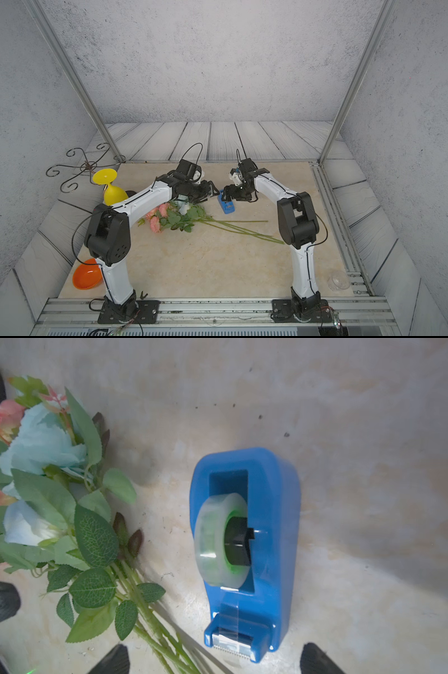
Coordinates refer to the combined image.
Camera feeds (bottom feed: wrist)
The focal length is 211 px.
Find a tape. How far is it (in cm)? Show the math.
Location: (213, 540)
Endpoints: (219, 495), (223, 586)
Size in the image = sqrt((223 - 219)^2 + (586 - 495)^2) = 91 px
True size ≈ 4.3 cm
Distance = focal length * true size / size in the image = 211 * 4.3 / 91 = 10.0 cm
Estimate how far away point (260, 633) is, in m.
0.121
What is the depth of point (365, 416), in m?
0.121
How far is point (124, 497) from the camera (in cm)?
19.1
